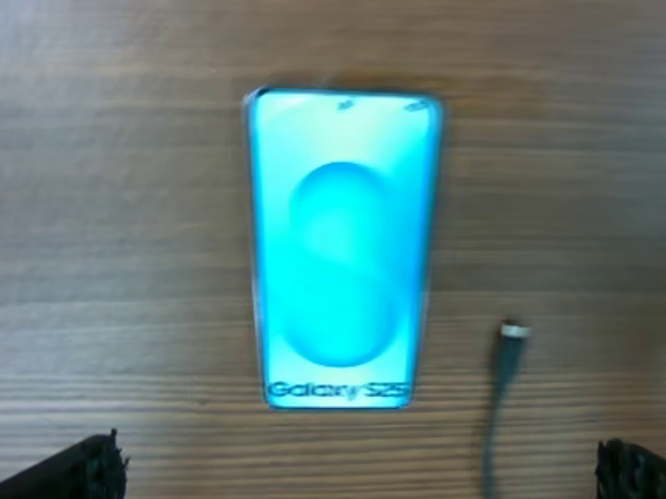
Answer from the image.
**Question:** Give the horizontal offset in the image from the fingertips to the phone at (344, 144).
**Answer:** The lateral shift required before the jaws line up with the phone at (344, 144) is 0.9cm left.

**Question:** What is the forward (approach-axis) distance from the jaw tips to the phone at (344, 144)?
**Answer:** Ignoring sideways offset, the phone at (344, 144) is ahead of the fingertips along the tool axis by 12.0cm.

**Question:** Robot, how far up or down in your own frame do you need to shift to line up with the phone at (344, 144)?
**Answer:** Viewed through the wrist-mounted camera, the phone at (344, 144) is displaced vertically from the gripper's boresight by 3.6cm up.

